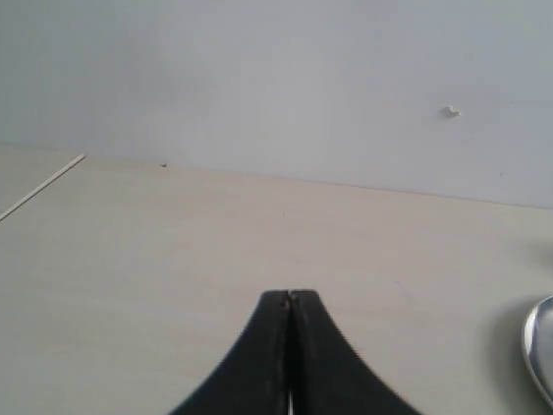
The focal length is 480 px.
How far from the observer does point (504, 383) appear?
388 mm

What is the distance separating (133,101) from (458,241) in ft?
1.56

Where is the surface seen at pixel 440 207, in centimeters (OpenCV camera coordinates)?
(22.6, 0.1, 66.3)

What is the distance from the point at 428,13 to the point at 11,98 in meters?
0.59

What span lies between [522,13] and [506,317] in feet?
1.16

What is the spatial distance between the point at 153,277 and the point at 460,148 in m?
0.43

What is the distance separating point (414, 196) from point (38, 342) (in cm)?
50.3

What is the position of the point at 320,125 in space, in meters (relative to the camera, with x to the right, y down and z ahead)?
(0.061, -0.114, 0.667)

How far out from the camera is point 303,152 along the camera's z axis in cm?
69.2

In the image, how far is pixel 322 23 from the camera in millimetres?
597

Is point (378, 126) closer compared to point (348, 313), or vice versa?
point (348, 313)

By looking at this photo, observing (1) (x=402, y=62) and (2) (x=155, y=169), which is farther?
(2) (x=155, y=169)

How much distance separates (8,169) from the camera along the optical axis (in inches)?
27.05

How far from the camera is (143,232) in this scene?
0.56 m

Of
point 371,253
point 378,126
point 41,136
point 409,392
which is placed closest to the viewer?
point 409,392

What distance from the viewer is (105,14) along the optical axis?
629 mm

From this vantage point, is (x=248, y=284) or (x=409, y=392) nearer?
(x=409, y=392)

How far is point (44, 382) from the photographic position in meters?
0.37

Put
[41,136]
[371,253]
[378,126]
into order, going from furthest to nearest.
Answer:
[41,136] → [378,126] → [371,253]

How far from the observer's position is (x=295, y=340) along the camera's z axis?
0.311 feet

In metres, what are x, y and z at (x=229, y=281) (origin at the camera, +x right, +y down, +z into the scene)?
(-0.047, 0.074, 0.488)

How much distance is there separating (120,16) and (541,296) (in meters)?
0.59

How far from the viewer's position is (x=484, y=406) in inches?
14.43
